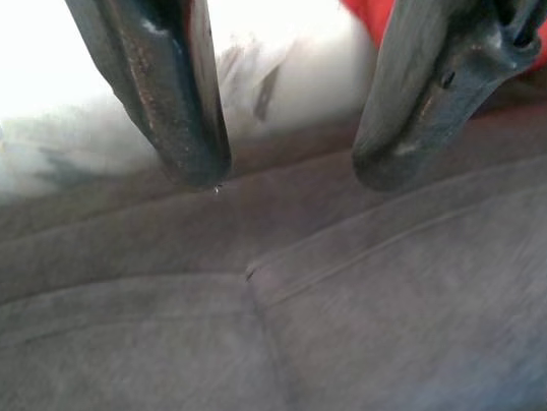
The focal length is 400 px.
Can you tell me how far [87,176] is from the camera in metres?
0.716

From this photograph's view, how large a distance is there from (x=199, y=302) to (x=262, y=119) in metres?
0.424

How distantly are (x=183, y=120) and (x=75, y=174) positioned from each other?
72.2 cm

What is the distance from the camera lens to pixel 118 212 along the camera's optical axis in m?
0.491

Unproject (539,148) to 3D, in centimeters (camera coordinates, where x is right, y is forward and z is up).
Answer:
(29.7, 43.3, 6.4)

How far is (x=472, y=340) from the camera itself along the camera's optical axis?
0.418 meters

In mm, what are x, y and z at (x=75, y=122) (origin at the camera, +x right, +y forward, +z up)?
(-320, 656, 134)

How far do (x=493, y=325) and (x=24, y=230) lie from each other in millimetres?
564

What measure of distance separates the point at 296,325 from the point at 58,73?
1.682ft

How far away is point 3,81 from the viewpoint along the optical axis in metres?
0.598

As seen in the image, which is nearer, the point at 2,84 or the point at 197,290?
the point at 197,290

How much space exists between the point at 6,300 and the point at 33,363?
7.1 cm

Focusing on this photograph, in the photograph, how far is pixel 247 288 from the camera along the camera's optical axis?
0.393m

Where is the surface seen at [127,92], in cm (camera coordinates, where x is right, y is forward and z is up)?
(-2.3, 6.3, 1.8)

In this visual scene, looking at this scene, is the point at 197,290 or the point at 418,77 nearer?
the point at 418,77

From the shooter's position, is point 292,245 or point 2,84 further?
point 2,84

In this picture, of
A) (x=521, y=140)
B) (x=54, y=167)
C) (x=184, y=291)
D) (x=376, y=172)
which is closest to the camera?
(x=376, y=172)

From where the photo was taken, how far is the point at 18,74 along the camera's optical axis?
23.49 inches

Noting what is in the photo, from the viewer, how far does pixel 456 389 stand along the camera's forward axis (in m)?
0.459

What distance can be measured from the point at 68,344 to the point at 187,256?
0.129 m

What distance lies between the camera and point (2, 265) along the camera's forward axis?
432 millimetres

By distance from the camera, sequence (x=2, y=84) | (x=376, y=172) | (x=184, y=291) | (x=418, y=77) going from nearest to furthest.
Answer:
1. (x=418, y=77)
2. (x=376, y=172)
3. (x=184, y=291)
4. (x=2, y=84)

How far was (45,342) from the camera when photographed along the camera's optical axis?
0.370 metres
